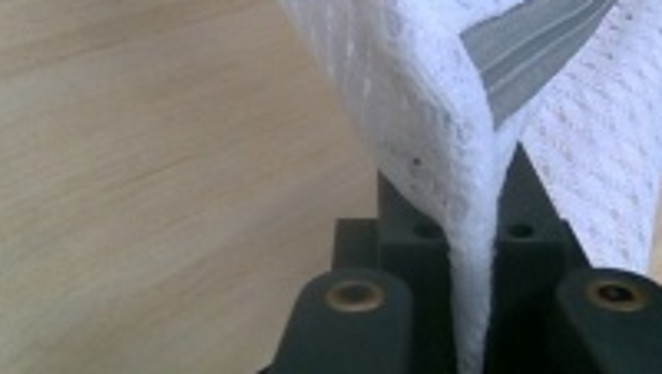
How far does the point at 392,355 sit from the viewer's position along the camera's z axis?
0.210 ft

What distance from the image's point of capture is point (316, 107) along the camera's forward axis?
6.54 inches

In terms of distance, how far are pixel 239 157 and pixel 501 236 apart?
0.255 ft

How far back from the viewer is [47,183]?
122 millimetres

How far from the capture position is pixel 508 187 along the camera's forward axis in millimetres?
93

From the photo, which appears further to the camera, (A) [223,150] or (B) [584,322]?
(A) [223,150]

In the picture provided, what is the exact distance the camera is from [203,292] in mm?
135

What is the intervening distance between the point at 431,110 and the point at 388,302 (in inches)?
1.04

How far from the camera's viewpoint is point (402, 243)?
0.081 meters

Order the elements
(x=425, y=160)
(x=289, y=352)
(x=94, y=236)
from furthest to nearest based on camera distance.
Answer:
1. (x=94, y=236)
2. (x=425, y=160)
3. (x=289, y=352)

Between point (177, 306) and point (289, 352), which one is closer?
point (289, 352)

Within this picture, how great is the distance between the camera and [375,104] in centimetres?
9.6

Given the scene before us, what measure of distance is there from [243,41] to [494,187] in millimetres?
87

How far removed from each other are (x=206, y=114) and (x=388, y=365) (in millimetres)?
94

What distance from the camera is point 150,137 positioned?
0.449ft

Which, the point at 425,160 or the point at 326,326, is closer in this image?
the point at 326,326

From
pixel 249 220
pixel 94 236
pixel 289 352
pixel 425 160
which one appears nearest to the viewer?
pixel 289 352

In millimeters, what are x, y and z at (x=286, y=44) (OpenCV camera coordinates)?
(-10, -33, 166)

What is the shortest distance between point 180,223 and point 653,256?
0.607 ft

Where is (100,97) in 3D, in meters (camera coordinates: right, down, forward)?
(-0.042, -0.016, 0.133)

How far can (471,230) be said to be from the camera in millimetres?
83

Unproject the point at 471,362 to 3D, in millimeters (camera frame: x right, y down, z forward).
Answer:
(16, 20, 82)
